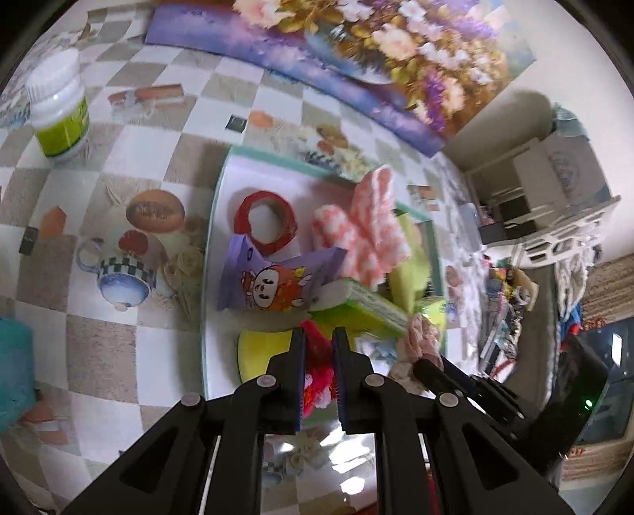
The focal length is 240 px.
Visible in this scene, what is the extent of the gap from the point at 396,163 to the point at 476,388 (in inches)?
13.55

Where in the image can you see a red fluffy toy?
(317, 369)

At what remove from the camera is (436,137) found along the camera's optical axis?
0.397 metres

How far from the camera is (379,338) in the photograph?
173 mm

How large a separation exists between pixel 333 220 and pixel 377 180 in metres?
0.055

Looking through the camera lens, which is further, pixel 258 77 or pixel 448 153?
pixel 448 153

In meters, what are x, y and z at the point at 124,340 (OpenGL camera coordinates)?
(-0.140, -0.050, -0.132)

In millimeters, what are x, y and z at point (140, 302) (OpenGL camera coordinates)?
(-130, -22, -145)

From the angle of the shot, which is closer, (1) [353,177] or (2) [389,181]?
(2) [389,181]

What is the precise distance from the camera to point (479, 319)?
0.428 m

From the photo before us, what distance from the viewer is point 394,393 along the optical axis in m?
0.067

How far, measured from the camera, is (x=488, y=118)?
40.5cm

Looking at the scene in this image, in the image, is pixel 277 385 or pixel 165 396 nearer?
pixel 277 385

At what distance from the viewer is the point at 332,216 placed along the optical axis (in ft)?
0.697

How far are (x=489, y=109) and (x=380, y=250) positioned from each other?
553 mm

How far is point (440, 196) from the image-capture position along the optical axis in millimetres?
424

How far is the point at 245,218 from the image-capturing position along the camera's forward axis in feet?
0.607

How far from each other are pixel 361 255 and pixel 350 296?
8.3 centimetres
